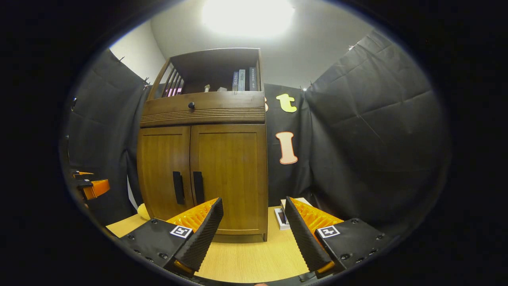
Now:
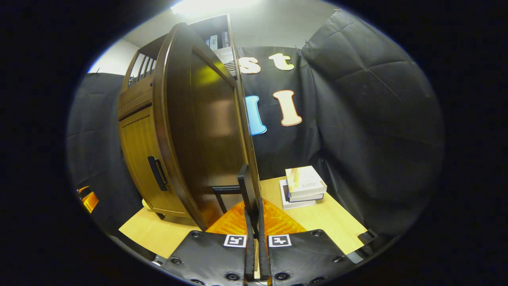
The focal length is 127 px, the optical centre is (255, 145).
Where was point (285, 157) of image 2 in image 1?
[280, 191]
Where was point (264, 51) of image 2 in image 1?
[272, 89]
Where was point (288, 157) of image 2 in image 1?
[282, 191]
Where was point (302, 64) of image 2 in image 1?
[303, 107]
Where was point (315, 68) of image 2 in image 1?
[314, 112]
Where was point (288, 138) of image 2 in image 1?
[284, 175]
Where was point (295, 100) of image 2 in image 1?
[293, 141]
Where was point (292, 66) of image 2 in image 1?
[295, 108]
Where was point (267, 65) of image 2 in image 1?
[274, 105]
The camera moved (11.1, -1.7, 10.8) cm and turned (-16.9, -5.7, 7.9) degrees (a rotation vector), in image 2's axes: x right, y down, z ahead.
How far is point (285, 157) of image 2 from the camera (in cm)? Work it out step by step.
In image 1: (280, 191)
Lens distortion: too large to triangulate
Depth ≈ 96.8 cm
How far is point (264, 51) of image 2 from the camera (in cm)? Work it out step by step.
In image 1: (272, 89)
Lens distortion: too large to triangulate
Depth ≈ 91.7 cm
